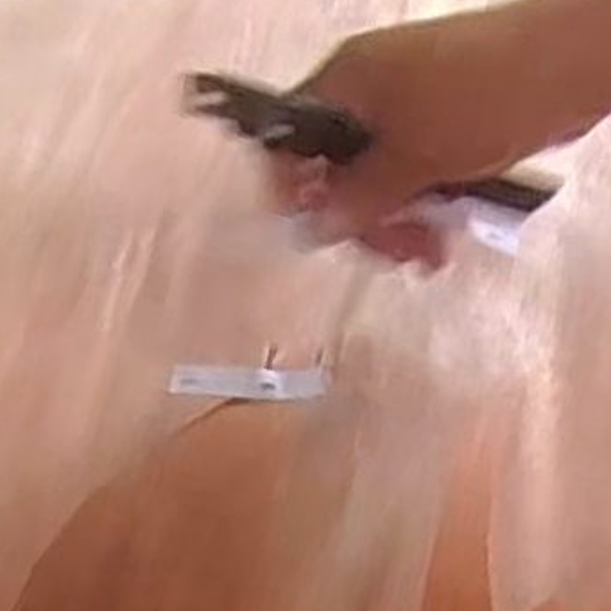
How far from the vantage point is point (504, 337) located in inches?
19.56

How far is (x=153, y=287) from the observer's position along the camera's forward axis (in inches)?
19.72

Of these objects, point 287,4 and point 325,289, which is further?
point 287,4

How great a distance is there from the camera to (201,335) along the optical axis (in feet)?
1.608

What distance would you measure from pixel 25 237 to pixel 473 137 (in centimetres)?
21.7

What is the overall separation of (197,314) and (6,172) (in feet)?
0.386

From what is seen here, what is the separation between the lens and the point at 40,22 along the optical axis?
1.924ft

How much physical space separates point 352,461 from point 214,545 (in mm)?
65

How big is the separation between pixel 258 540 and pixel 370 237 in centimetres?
12.7

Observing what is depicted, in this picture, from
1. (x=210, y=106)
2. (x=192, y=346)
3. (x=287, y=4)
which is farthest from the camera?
(x=287, y=4)

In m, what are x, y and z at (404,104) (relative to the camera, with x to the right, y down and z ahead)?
(0.032, -0.065, 0.387)

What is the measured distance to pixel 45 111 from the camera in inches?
21.87

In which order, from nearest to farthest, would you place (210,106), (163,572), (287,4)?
(210,106), (163,572), (287,4)

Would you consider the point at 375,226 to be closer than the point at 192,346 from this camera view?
Yes

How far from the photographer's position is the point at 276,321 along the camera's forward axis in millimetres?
493

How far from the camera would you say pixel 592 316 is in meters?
0.511

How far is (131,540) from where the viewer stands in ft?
1.450

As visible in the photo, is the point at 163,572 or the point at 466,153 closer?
the point at 466,153

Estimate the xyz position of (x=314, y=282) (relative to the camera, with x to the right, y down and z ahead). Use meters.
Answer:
(0.004, -0.010, 0.499)

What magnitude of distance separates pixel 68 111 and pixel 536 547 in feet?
0.959

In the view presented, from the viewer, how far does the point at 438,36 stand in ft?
1.251

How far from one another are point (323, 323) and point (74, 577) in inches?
5.76

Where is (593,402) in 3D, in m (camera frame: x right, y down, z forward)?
(0.118, 0.040, 0.488)
